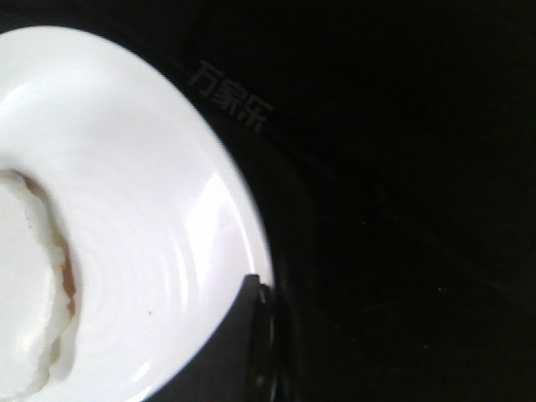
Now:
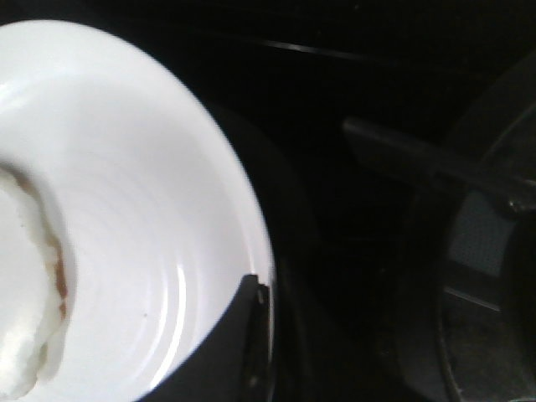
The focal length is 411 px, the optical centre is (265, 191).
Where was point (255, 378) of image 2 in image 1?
on the gripper
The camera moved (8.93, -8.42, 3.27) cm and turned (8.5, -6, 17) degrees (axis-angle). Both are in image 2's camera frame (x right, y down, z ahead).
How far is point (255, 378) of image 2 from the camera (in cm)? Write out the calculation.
Same point in image 1: it moves with the camera, so can't triangulate
Estimated depth ≈ 7.5 cm
